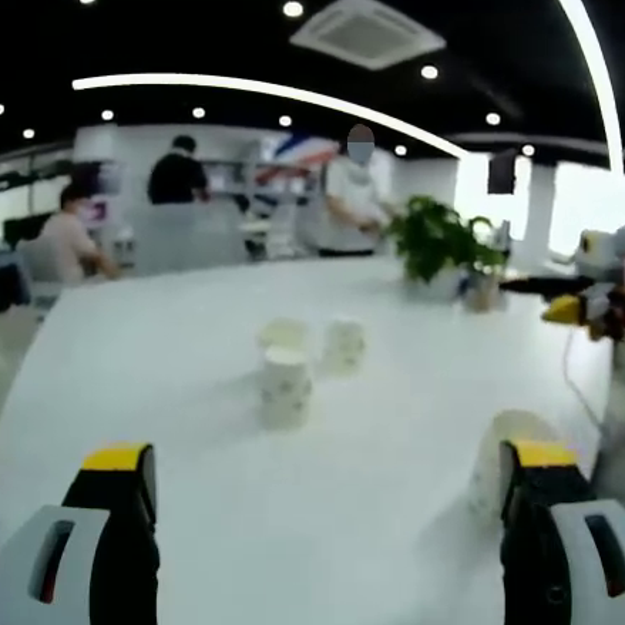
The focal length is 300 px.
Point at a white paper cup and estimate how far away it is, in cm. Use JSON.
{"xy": [284, 376], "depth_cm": 31.4}
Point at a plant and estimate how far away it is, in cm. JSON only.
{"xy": [433, 238], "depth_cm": 76.1}
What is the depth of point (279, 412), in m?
0.329
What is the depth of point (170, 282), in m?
0.899
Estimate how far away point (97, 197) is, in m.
2.145
